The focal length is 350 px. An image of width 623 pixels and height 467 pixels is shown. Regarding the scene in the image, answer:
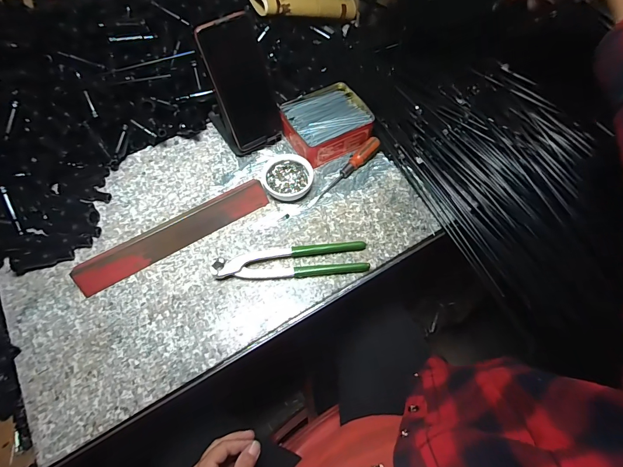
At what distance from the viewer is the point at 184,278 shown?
17.76 inches

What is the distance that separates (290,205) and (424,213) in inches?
7.69

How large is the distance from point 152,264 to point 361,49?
1.603 feet

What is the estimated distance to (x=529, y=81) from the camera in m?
0.500

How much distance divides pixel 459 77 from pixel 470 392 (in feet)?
1.470

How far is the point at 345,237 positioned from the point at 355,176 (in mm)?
109

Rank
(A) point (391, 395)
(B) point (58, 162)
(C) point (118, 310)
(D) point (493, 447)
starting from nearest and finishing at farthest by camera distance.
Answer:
(D) point (493, 447), (C) point (118, 310), (B) point (58, 162), (A) point (391, 395)

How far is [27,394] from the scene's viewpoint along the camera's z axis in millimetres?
386

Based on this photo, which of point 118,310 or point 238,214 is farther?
point 238,214

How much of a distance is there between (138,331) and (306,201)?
10.82 inches

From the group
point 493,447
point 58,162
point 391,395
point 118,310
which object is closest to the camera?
point 493,447

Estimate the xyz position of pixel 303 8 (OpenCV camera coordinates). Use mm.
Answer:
(-13, -401, 621)

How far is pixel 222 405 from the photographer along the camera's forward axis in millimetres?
746

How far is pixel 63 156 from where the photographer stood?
1.627ft

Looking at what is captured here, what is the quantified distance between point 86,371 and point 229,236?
0.226 m

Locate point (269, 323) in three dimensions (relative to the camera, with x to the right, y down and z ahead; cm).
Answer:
(-5.2, 11.0, 42.9)

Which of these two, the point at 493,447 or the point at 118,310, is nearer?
the point at 493,447

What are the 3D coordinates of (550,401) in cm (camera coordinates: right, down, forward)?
(17.6, 12.4, 25.7)

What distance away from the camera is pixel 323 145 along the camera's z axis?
51.6cm

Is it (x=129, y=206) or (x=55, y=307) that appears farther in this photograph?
(x=129, y=206)

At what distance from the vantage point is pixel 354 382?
0.598m

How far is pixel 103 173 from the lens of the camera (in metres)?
0.514

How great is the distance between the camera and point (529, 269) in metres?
0.454
